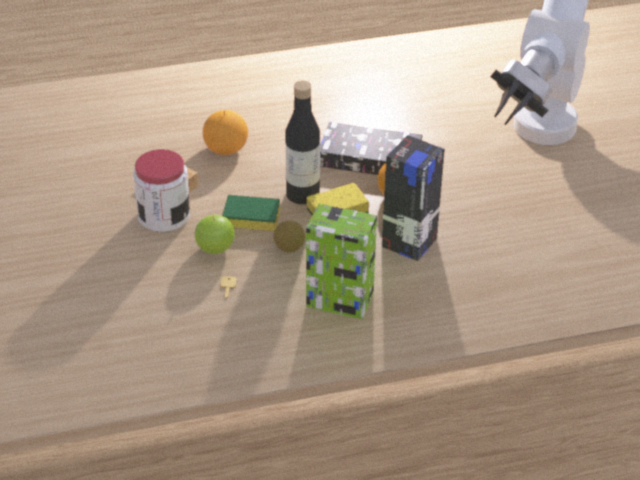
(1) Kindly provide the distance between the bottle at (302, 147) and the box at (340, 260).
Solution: 0.3 m.
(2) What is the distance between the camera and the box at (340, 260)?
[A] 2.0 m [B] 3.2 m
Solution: A
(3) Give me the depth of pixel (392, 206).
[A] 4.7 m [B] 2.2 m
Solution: B
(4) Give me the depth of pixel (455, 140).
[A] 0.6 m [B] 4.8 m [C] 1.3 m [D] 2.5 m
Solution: D
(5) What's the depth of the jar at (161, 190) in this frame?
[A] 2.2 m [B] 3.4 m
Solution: A
